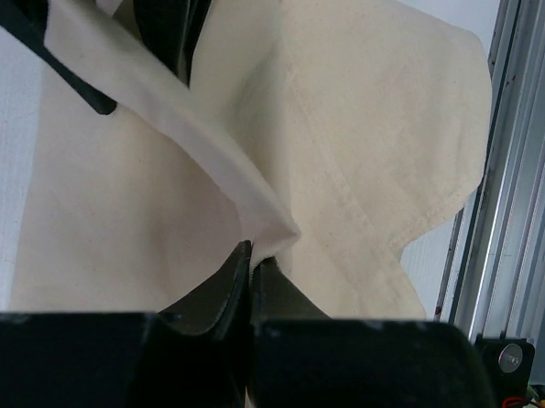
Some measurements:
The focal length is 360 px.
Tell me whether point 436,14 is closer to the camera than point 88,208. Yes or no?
No.
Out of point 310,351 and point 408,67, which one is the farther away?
point 408,67
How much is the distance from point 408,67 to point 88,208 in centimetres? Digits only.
21.1
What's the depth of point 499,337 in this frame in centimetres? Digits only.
35.6
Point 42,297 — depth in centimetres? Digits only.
19.9
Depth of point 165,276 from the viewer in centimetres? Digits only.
20.4
